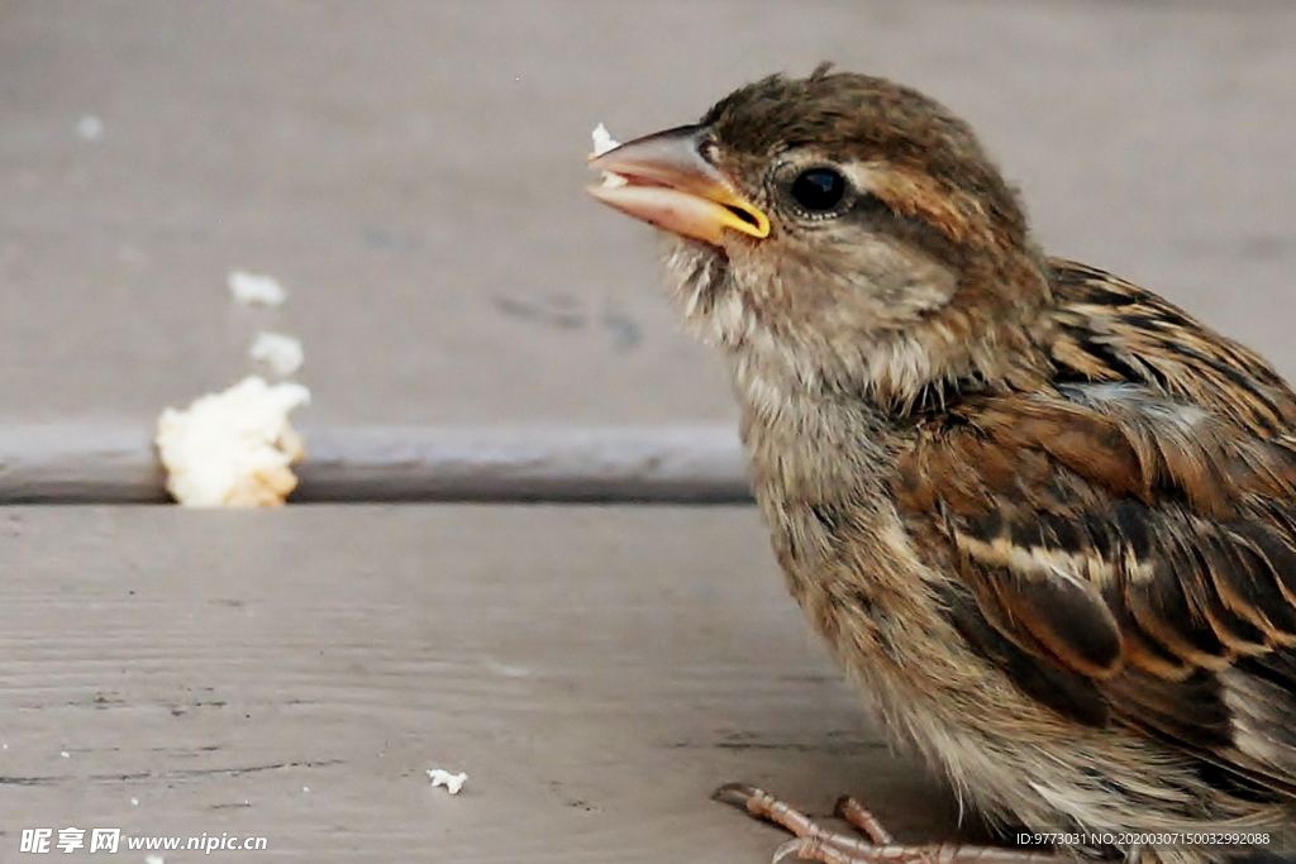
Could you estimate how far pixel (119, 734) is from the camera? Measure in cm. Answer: roughly 18.4 cm
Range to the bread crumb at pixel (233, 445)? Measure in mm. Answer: roughly 211 mm
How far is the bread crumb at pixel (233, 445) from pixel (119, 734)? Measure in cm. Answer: roughly 3.4 cm
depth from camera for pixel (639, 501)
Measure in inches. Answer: roughly 8.7 in
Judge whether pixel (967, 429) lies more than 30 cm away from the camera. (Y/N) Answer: N
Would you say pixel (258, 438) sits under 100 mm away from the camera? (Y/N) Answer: N
